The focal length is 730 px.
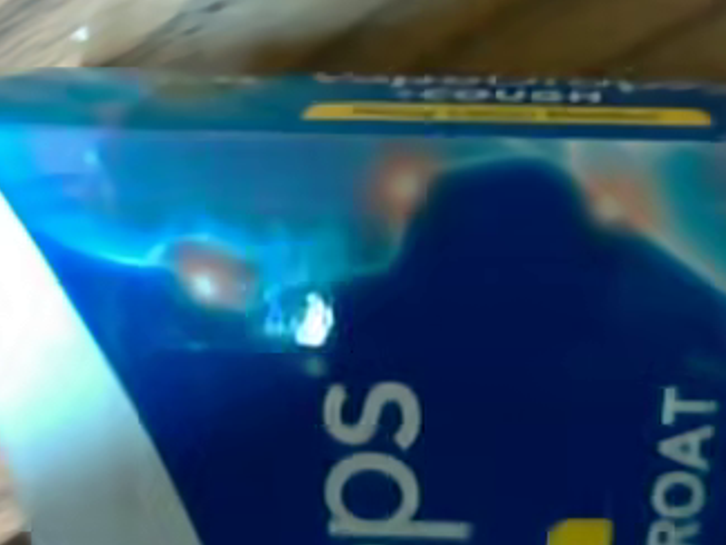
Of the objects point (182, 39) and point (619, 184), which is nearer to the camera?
point (619, 184)

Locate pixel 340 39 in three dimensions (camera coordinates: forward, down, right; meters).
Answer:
(0.081, -0.026, -0.002)

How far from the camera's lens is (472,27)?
0.258ft

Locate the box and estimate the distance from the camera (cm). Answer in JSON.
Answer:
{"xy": [490, 345], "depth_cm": 5.4}

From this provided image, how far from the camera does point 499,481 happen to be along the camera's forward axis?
0.057 metres

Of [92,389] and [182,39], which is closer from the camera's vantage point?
[92,389]

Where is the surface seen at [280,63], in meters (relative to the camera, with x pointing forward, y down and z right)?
(0.083, -0.024, -0.009)

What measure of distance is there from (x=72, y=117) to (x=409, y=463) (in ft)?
0.122

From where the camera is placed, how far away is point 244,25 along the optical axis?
82 millimetres

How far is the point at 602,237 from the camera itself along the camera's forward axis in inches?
1.98

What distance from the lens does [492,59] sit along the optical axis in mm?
80

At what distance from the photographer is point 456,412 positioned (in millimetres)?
56

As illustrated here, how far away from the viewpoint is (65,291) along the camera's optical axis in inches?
2.25

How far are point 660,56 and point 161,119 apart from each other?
0.054 m

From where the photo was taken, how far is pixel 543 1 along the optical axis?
0.251 feet

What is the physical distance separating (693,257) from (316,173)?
27 mm

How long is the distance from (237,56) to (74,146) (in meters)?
0.035
